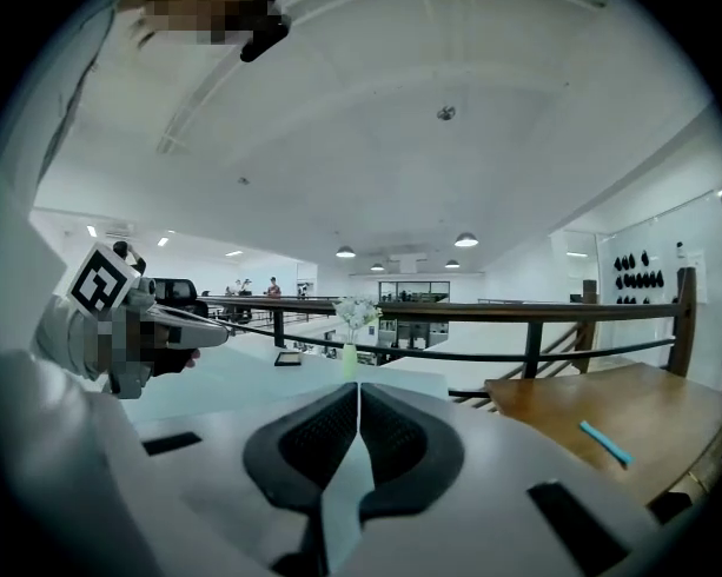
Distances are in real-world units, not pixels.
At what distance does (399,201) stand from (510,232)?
251.9 centimetres

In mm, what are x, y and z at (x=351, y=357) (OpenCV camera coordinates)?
(-33, 238, 589)

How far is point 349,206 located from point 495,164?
2.92 m

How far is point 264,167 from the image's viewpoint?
228.4 cm

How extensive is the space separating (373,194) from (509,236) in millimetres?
3101

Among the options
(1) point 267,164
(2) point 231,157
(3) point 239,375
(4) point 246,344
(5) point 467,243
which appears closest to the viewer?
(3) point 239,375

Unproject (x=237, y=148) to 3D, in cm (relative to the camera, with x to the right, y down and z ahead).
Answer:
(-172.9, -195.7, 182.8)

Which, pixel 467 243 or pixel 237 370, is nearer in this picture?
pixel 237 370

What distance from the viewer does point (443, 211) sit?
3.69 m

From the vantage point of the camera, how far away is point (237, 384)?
1.591 feet

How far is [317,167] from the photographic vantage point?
101.19 inches

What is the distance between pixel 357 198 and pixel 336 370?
11.420ft

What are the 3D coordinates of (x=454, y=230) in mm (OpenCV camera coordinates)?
(2453, -1556, 4265)

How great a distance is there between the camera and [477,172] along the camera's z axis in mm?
2548

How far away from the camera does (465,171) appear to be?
2589 millimetres

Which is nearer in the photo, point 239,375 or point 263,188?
point 239,375

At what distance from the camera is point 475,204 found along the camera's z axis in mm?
3301

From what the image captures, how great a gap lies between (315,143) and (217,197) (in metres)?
1.89

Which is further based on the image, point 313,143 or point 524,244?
point 524,244

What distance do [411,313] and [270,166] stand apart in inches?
119.16

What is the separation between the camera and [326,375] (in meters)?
0.61

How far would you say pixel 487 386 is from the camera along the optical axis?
511 millimetres

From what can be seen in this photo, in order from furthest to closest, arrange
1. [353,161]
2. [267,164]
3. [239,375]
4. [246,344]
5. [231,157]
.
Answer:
[353,161]
[267,164]
[231,157]
[246,344]
[239,375]
